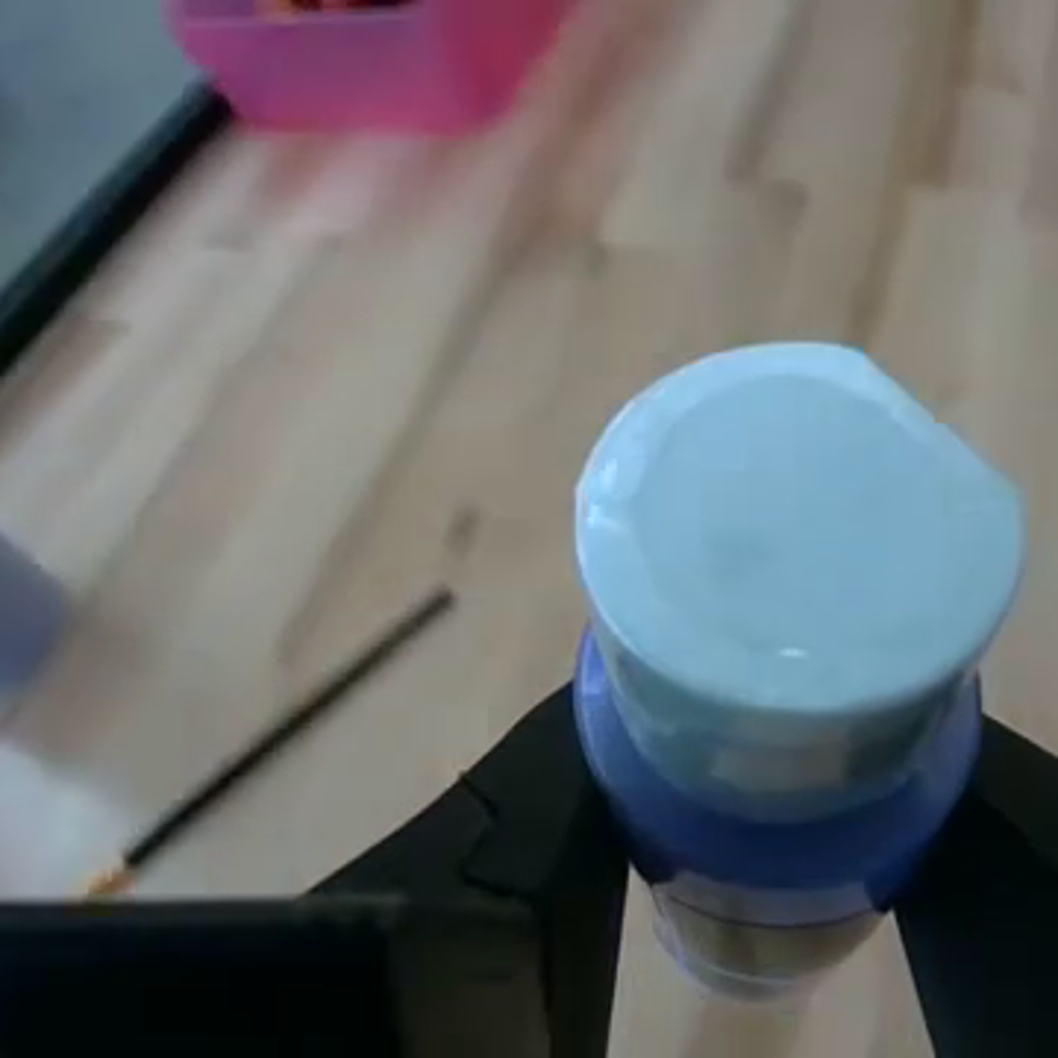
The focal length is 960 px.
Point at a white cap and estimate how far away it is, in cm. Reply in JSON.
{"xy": [800, 527], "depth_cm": 5.5}
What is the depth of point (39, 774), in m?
0.32
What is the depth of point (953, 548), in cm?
5.4
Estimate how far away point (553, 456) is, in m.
0.36
